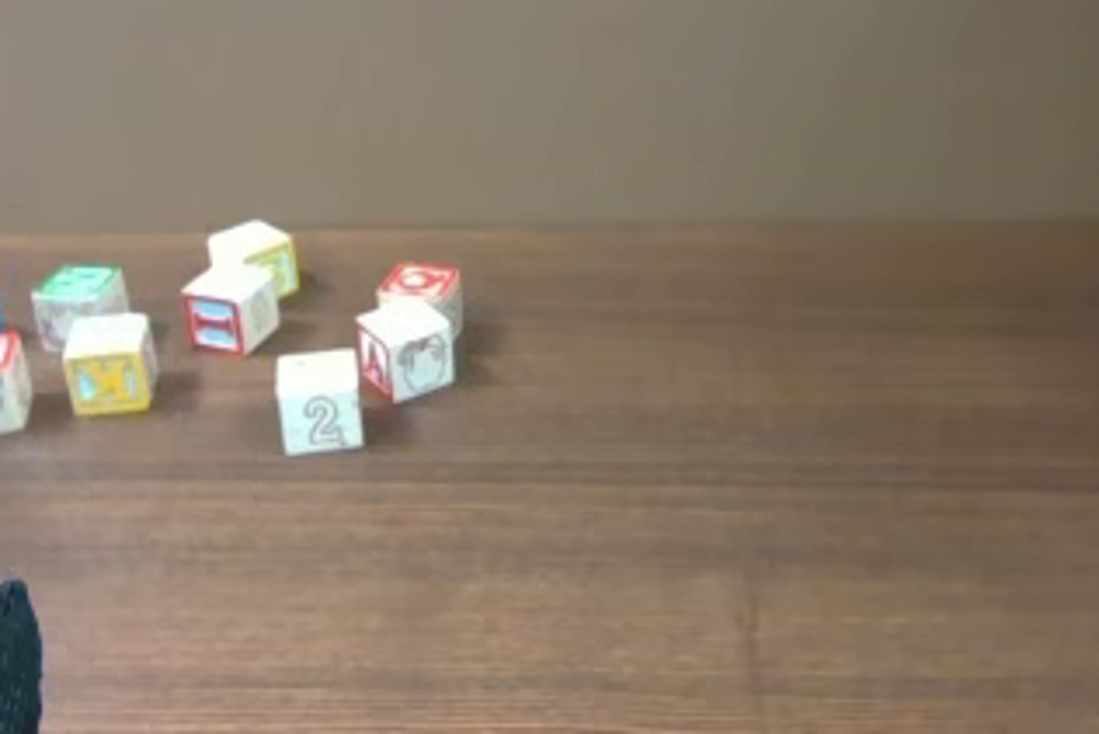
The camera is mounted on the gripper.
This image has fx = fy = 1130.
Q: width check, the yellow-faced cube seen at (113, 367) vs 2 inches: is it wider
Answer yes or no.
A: No
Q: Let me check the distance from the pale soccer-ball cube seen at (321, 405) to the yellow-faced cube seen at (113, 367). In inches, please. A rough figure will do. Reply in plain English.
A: Around 4 inches, point to point.
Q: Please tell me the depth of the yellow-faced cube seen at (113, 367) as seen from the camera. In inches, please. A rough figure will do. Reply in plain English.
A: The yellow-faced cube seen at (113, 367) sits about 18 inches away.
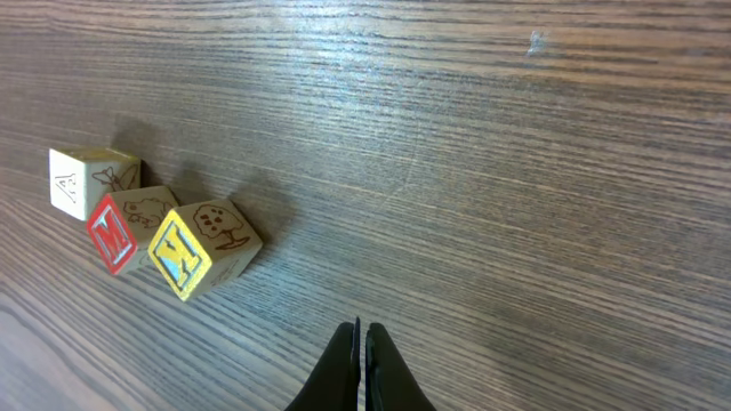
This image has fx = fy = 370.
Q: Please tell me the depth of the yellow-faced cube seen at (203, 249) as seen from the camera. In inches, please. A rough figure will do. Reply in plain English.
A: The yellow-faced cube seen at (203, 249) sits about 6 inches away.
